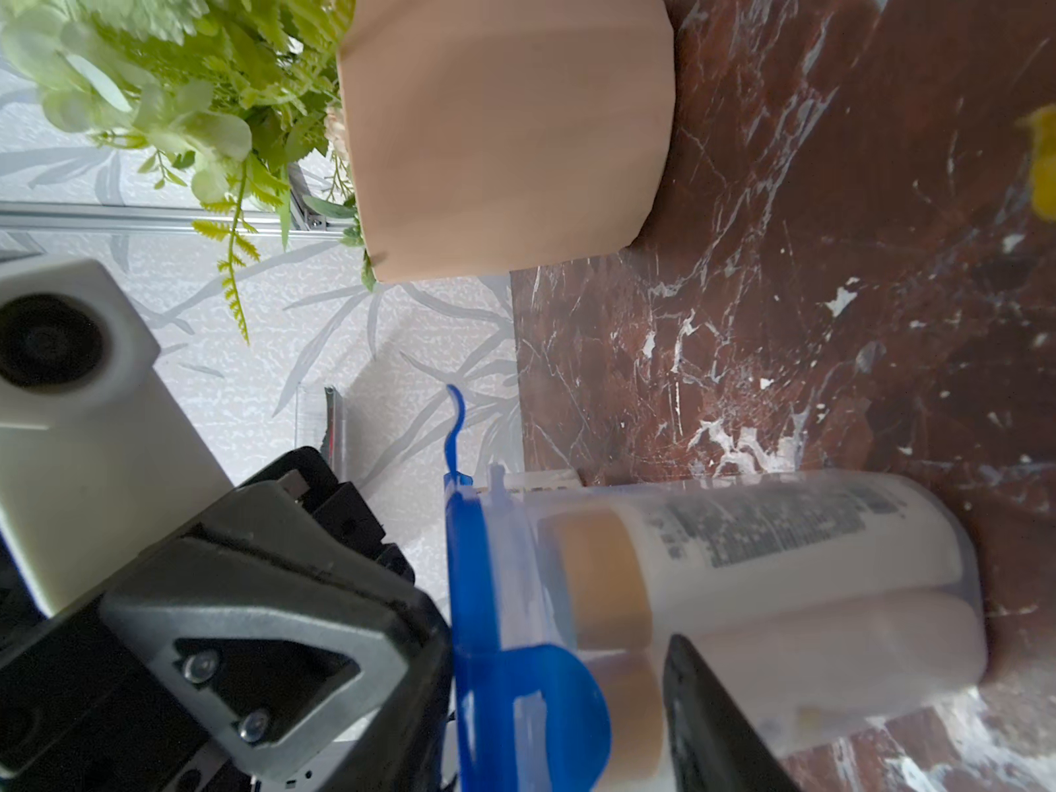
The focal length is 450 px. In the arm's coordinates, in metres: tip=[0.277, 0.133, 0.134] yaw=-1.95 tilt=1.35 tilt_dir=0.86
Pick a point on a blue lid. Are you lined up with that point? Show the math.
Blue lid: pixel (498, 674)
Where the gripper would land, going straight down: (707, 627)
Error right in the image ≈ 0.006 m (measured parallel to the ground, though from here the point appears left of the landing spot)
Error up in the image ≈ 0.001 m
Image right, in the arm's axes = (cos(yaw), sin(yaw)) = (cos(-1.95), sin(-1.95)) = (-0.370, -0.929)
Image up, in the arm's axes = (-sin(yaw), cos(yaw)) = (0.929, -0.370)
Move = error right × image right + error up × image up = 0.006 × (-0.370, -0.929) + 0.001 × (0.929, -0.370) = (-0.001, -0.006) m
New position = tip + move = (0.277, 0.133) + (-0.001, -0.006) = (0.276, 0.127) m
Distance to move = √((-0.001)² + (-0.006)²) = 0.006 m
Lined up (within 0.02 m)? 0.006 < 0.02, so yes
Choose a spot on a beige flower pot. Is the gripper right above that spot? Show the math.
Beige flower pot: pixel (507, 103)
Where the gripper would land, going straight down: (707, 627)
Error right in the image ≈ -0.160 m
Error up in the image ≈ 0.172 m
Image right, in the arm's axes = (cos(yaw), sin(yaw)) = (cos(-1.95), sin(-1.95)) = (-0.370, -0.929)
Image up, in the arm's axes = (-sin(yaw), cos(yaw)) = (0.929, -0.370)
Move = error right × image right + error up × image up = -0.160 × (-0.370, -0.929) + 0.172 × (0.929, -0.370) = (0.219, 0.085) m
New position = tip + move = (0.277, 0.133) + (0.219, 0.085) = (0.496, 0.218) m
Distance to move = √(0.219² + 0.085²) = 0.235 m
Lined up (within 0.02 m)? 0.235 ≥ 0.02, so no
